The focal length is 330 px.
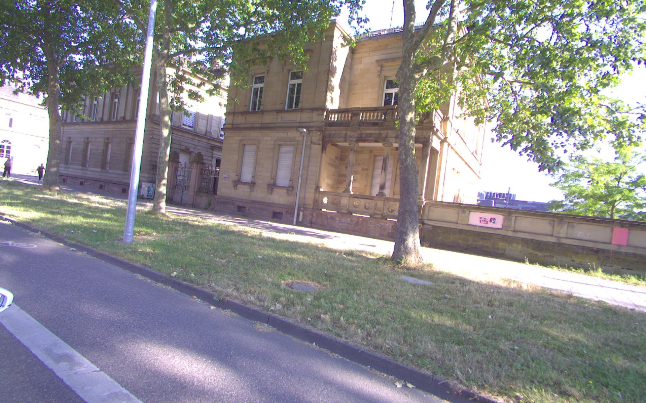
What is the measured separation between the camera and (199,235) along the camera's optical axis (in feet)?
29.6

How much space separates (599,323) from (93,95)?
29.0 m

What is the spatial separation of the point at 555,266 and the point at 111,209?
55.6 ft

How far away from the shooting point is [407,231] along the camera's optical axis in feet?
25.9

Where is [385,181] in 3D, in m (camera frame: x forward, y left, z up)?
(14.27, -2.62, 1.22)

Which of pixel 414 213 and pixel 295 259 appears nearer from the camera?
pixel 295 259

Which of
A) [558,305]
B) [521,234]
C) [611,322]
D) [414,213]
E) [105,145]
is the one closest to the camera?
[611,322]

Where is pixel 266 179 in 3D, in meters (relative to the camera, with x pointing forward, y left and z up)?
(17.54, 3.05, 1.60)

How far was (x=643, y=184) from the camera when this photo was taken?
14504mm

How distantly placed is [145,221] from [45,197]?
8.89 metres

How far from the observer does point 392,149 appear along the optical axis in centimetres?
1597

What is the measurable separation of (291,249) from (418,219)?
332cm

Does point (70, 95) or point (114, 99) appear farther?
point (114, 99)

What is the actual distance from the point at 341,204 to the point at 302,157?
3.12 metres

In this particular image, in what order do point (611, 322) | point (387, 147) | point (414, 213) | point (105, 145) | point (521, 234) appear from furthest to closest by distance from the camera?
point (105, 145), point (387, 147), point (521, 234), point (414, 213), point (611, 322)

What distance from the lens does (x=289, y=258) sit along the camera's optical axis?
741 centimetres

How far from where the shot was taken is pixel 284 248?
8662mm

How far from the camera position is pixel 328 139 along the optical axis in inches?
622

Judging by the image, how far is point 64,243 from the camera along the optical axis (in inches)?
287

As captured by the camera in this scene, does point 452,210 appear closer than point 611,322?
No

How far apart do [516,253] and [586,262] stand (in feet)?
6.37

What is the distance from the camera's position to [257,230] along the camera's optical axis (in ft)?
40.4

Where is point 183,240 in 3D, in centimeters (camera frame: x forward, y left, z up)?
(795, 338, -70)
